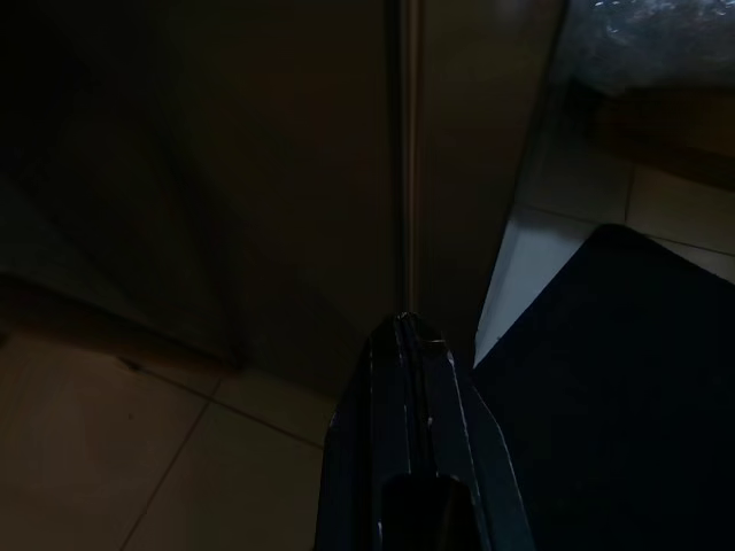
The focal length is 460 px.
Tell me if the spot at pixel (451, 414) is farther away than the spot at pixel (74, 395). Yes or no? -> no
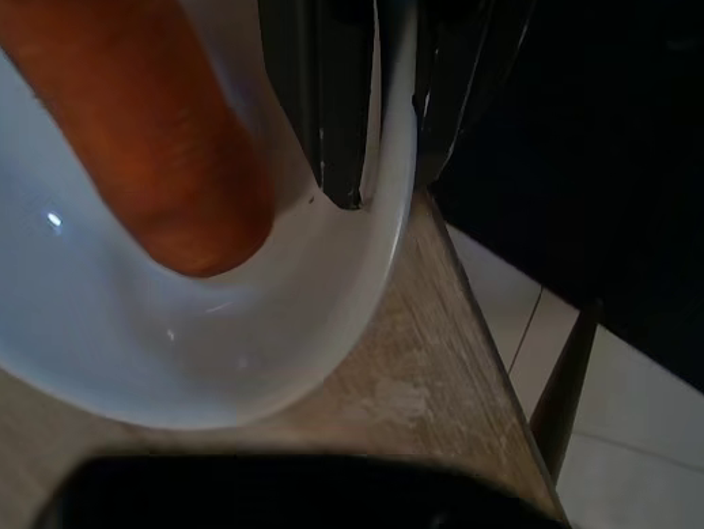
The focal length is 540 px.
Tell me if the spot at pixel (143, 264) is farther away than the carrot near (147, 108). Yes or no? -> yes
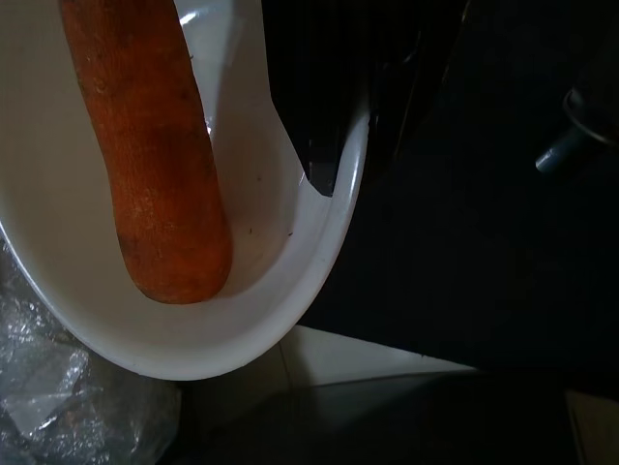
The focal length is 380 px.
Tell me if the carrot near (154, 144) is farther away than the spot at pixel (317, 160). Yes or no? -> yes
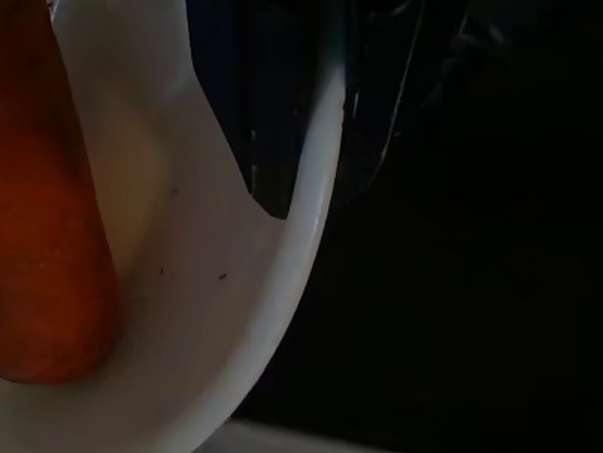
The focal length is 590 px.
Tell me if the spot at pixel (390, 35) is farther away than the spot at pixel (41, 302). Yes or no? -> no
